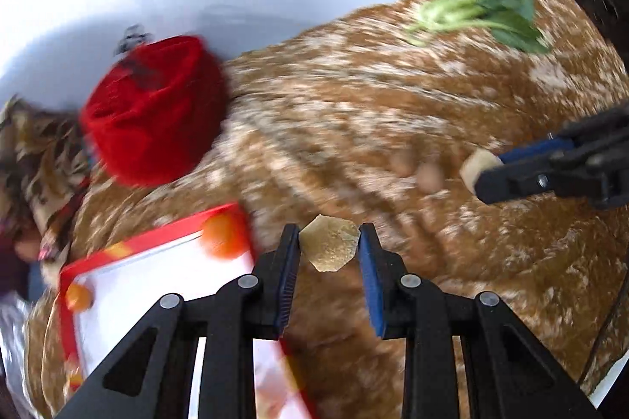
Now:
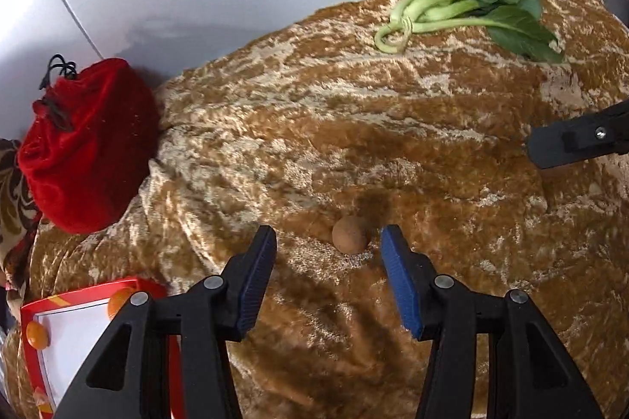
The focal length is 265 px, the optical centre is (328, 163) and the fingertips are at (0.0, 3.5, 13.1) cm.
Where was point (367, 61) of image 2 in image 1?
[401, 50]
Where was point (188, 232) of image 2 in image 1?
[274, 168]
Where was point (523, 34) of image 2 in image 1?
[518, 33]
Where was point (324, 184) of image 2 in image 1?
[381, 131]
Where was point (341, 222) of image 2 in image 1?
[396, 156]
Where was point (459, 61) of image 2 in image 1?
[470, 53]
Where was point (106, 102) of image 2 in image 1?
[193, 68]
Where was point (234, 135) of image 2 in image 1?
[305, 99]
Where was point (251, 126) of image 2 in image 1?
[321, 92]
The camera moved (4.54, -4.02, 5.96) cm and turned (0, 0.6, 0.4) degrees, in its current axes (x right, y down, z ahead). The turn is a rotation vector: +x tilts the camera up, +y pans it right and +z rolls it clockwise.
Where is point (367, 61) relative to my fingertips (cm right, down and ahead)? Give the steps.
Match in image 1: (401, 50)
Lens distortion: too large to triangulate
Estimated depth ≈ 20.5 cm
Right of the camera ≈ 3.2 cm
Down from the camera ≈ -8.4 cm
From the fingertips = (right, down, depth) − fingertips = (3.2, -8.4, 20.5) − (0.0, 3.5, 13.1) = (3.2, -11.9, 7.4) cm
Would the fingertips close on that exact spot? no
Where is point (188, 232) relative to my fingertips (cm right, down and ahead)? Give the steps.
Match in image 1: (274, 168)
Lens distortion: too large to triangulate
Estimated depth ≈ 14.8 cm
Right of the camera ≈ -8.9 cm
Down from the camera ≈ 4.4 cm
From the fingertips = (right, down, depth) − fingertips = (-8.9, 4.4, 14.8) − (0.0, 3.5, 13.1) = (-8.9, 0.9, 1.7) cm
Would the fingertips close on that exact spot? no
